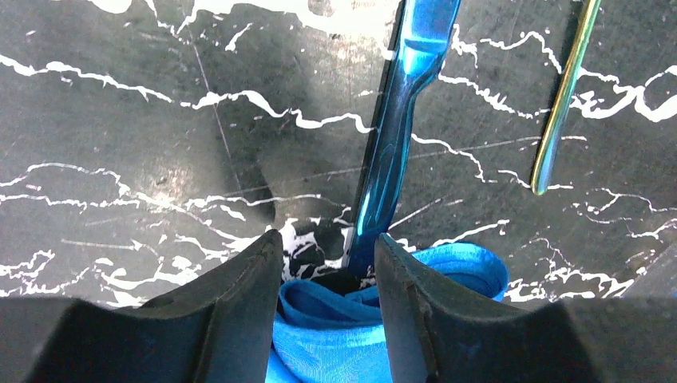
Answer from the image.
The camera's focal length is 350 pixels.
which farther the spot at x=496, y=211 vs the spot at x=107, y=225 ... the spot at x=496, y=211
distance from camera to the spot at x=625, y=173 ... 7.6 in
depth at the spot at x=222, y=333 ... 2.8 in
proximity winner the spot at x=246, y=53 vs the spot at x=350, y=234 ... the spot at x=246, y=53
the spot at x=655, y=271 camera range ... 10.4 in
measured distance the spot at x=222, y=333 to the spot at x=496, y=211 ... 6.3 in
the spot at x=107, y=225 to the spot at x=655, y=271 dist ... 14.4 in
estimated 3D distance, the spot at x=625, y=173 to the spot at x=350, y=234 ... 6.3 in
